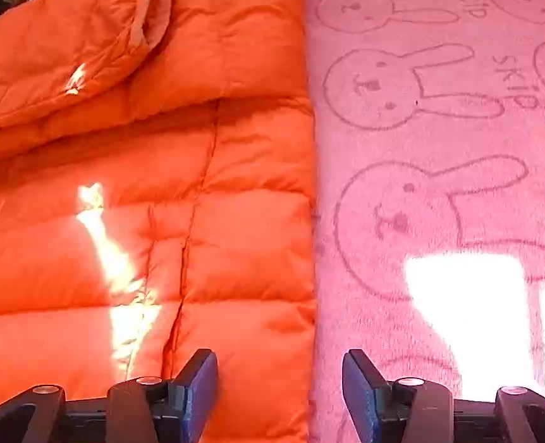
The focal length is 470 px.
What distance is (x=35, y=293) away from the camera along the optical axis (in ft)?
0.705

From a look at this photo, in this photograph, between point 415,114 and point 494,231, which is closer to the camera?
point 494,231

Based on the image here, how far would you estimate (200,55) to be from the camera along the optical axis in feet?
0.819

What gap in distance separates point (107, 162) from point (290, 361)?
0.156m

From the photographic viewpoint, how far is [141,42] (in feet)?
0.775

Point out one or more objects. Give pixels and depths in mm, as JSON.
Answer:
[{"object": "jacket", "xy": [94, 218], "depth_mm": 231}]

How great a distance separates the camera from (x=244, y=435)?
15.6 cm

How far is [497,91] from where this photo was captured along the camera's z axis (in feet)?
0.824

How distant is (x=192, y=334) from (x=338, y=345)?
60mm

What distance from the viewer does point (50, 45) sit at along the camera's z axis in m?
0.268

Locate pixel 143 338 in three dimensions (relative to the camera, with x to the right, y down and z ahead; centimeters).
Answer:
(-5.3, 4.7, 18.4)

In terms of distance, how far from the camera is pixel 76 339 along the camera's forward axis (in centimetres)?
19.1

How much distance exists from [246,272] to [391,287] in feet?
0.207

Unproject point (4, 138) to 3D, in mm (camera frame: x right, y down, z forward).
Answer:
(-179, -57, 277)

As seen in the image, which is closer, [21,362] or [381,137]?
[21,362]

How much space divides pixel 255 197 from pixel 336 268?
0.049 m

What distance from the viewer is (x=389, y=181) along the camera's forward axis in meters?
0.232
